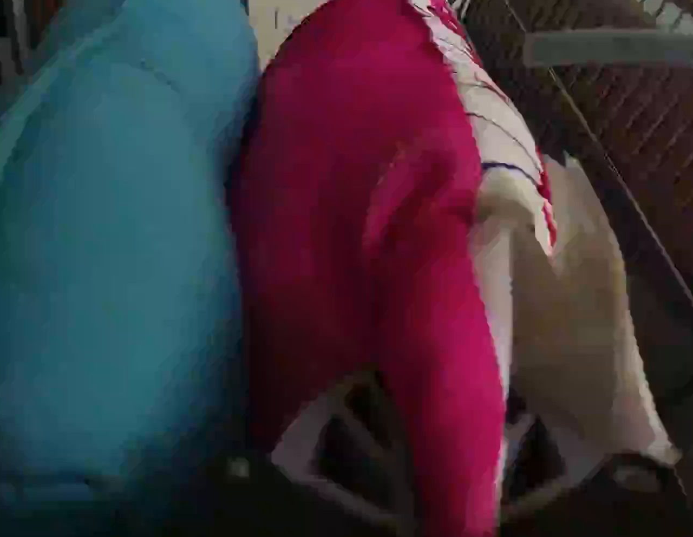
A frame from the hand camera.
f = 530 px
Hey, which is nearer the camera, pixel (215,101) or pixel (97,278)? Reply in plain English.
Pixel (97,278) is nearer.
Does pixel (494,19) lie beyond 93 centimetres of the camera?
no
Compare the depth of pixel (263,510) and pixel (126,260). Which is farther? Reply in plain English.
I'd go with pixel (126,260).
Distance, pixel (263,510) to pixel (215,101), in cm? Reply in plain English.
I get 15.6 centimetres.
